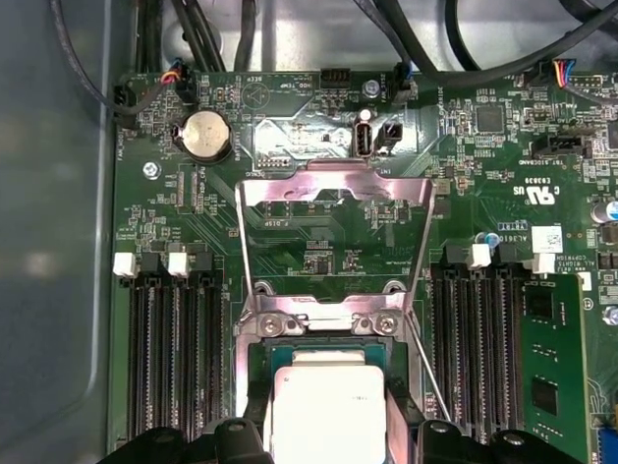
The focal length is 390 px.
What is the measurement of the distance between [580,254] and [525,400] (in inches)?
2.61

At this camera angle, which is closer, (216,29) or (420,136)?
(420,136)

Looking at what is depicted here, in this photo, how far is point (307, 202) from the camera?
0.166m

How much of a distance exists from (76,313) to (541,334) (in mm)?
174

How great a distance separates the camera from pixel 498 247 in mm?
149

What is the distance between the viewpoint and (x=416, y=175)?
0.169 metres

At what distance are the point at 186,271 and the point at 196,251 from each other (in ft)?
0.062

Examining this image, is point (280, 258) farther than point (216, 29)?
No

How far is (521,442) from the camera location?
10.1 centimetres

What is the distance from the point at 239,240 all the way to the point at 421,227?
0.253 ft

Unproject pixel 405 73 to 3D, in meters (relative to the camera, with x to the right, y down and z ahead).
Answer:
(0.038, -0.063, 0.154)

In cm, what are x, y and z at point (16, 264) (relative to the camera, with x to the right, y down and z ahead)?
(-8.5, 1.0, 11.1)

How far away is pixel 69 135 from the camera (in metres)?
0.138

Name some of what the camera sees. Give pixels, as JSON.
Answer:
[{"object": "thin silver metal-frame cpu cover", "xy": [277, 190]}]

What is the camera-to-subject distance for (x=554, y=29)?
189mm

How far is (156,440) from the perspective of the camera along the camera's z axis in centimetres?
9.7

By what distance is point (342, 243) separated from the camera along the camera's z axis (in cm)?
16.5

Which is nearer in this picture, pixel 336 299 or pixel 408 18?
pixel 336 299
